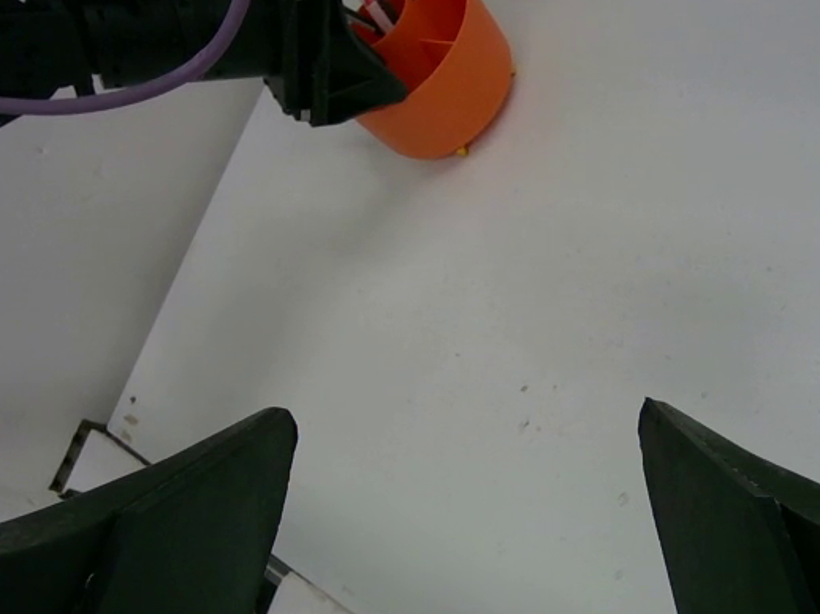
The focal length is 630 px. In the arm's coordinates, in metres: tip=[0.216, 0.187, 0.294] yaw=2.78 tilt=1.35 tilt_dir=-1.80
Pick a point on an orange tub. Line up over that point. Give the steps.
Orange tub: pixel (445, 65)
Where the gripper would land: (724, 540)
Error right in the picture ≈ -0.124 m
Error up in the picture ≈ 0.349 m
Picture right, in the arm's axes = (cos(yaw), sin(yaw)) = (cos(2.78), sin(2.78)) = (-0.935, 0.354)
Picture up, in the arm's axes = (-sin(yaw), cos(yaw)) = (-0.354, -0.935)
Move = error right × picture right + error up × picture up = -0.124 × (-0.935, 0.354) + 0.349 × (-0.354, -0.935) = (-0.008, -0.370) m
Goal = tip + move = (0.216, 0.187) + (-0.008, -0.370) = (0.208, -0.183) m
Distance to move = √((-0.008)² + (-0.370)²) = 0.370 m
Lined up already (within 0.02 m)? 0.370 ≥ 0.02, so no
